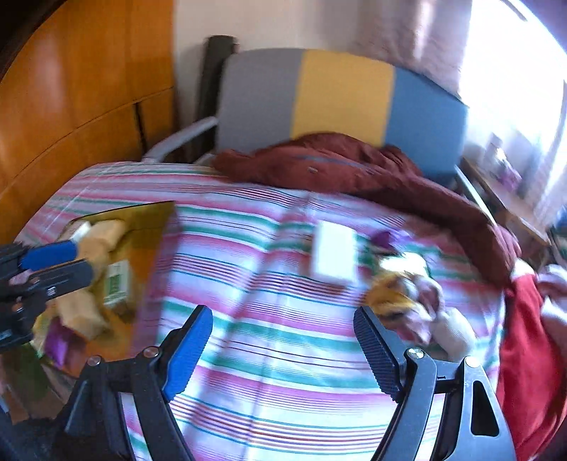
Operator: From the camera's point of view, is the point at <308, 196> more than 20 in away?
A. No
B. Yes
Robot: A
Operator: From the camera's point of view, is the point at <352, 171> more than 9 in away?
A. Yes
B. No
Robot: A
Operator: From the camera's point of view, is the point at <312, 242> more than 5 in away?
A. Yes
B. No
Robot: A
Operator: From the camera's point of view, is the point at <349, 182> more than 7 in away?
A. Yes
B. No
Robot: A
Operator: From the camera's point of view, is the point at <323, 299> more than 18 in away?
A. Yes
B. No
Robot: B
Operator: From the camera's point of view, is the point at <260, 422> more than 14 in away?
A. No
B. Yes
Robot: A
